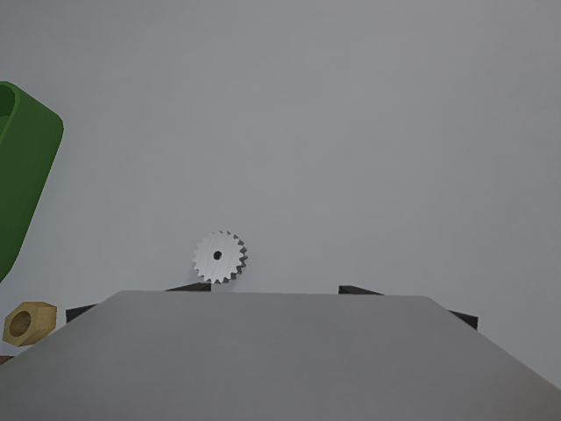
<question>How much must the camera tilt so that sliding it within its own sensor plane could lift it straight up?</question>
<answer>Roughly 69 degrees.</answer>
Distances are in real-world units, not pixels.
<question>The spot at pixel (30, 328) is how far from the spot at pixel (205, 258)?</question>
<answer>Roughly 5.1 inches.</answer>
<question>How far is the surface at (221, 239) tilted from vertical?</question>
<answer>Roughly 90 degrees.</answer>
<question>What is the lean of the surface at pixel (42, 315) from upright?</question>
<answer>Roughly 0 degrees.</answer>
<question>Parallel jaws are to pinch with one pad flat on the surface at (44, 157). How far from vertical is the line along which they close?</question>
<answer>Roughly 90 degrees.</answer>
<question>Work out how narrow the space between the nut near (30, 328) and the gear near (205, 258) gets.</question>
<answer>Roughly 4.5 inches.</answer>
